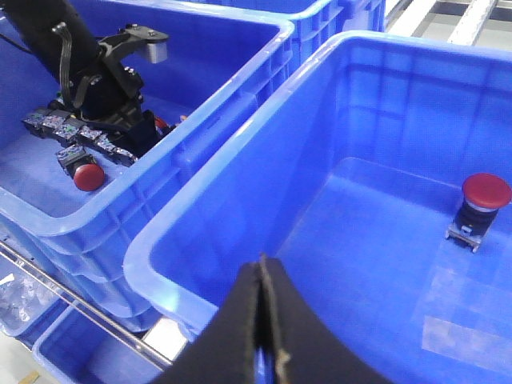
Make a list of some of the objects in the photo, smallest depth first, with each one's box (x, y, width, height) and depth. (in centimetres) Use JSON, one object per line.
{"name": "red and black cylinder", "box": [454, 173, 58, 63], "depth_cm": 34.3}
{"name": "black metal part", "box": [454, 201, 44, 35], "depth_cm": 36.7}
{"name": "blue plastic bin", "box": [125, 32, 387, 352], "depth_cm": 47.6}
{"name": "blue plastic bin", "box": [0, 0, 294, 318], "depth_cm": 52.1}
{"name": "black metal part", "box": [76, 125, 27, 22], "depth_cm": 57.0}
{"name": "black metal part", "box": [22, 108, 30, 30], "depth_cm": 60.9}

